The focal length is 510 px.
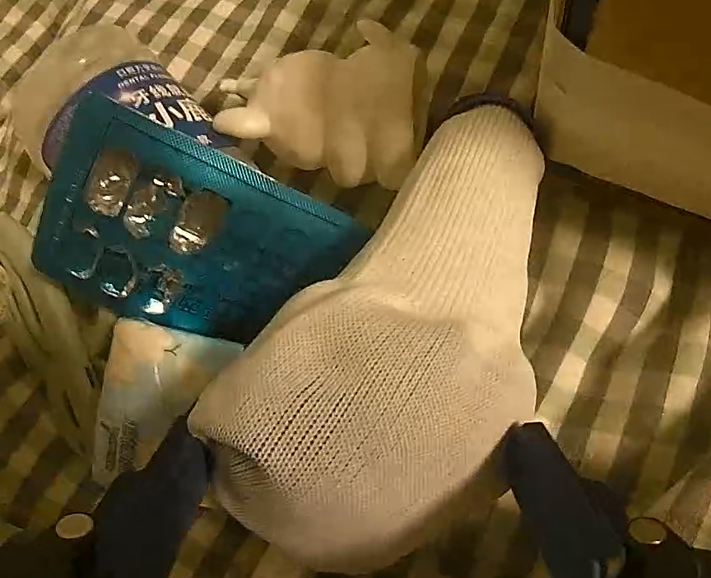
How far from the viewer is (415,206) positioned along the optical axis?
0.12 m

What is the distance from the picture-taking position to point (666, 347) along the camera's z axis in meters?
0.13

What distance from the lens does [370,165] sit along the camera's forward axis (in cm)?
15.5

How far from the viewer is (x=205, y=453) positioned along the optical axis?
0.316 ft

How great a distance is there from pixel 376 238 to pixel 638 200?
0.10 meters

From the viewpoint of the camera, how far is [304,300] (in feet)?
0.36

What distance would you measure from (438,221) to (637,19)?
0.07 m

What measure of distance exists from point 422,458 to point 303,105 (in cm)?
11.2

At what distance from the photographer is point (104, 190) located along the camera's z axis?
12.1 cm

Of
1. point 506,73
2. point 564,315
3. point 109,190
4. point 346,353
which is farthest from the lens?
point 506,73

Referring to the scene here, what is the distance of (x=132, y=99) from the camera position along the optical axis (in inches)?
5.70

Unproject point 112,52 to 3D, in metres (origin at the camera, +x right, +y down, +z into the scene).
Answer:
(-0.086, -0.084, 0.151)

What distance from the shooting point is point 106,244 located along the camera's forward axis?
0.13 meters

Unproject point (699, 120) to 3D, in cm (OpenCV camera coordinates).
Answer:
(8.2, -4.1, 9.6)

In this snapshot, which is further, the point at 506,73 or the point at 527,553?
the point at 506,73

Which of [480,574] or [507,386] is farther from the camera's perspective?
[480,574]

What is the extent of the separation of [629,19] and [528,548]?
0.14 meters
